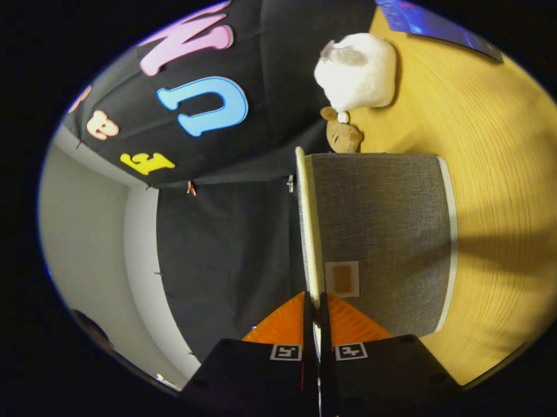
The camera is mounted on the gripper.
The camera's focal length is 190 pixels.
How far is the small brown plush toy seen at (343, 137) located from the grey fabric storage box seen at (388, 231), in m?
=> It's about 0.416 meters.
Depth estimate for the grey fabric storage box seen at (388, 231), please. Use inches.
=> Looks like 6.0 inches.
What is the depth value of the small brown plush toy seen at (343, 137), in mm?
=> About 473 millimeters.
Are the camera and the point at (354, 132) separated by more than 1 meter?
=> no
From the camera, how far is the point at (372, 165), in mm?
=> Estimated at 160 millimeters.
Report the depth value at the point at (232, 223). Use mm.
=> Somewhere near 1134 millimeters.
